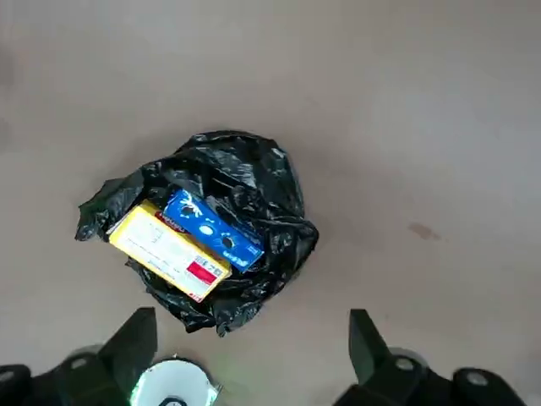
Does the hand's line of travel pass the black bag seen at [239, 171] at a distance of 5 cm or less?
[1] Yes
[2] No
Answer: [2]
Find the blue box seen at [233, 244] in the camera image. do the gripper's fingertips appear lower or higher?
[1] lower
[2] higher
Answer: [1]
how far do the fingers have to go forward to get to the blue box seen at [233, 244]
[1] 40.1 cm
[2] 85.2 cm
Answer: [1]
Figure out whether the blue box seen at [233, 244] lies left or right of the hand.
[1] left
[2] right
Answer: [1]
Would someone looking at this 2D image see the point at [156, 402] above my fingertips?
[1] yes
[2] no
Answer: [2]
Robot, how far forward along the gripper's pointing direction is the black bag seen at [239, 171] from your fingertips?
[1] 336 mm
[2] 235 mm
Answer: [1]
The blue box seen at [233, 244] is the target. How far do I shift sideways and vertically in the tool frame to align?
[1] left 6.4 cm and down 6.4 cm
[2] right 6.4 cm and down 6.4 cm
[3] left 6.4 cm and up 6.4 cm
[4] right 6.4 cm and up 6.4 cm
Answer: [1]
